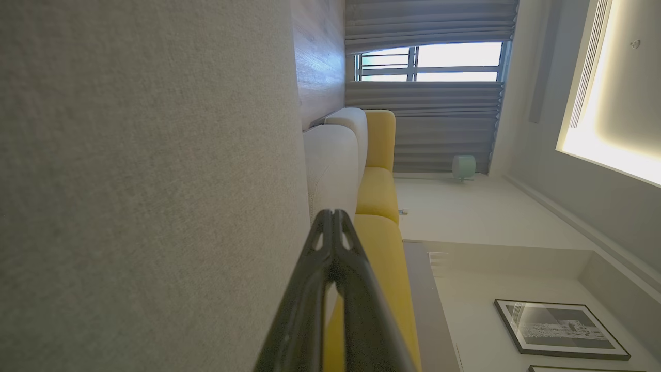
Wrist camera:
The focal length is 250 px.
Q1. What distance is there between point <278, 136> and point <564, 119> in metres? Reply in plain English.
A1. The straight-line distance between point <278, 136> and point <564, 119> is 3.24 metres.

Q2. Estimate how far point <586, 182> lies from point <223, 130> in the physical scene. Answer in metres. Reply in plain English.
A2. distance from point <223, 130> to point <586, 182> is roughly 3.09 metres

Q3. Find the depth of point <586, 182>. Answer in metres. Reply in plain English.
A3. From the viewpoint of this photo, point <586, 182> is 2.16 metres away.

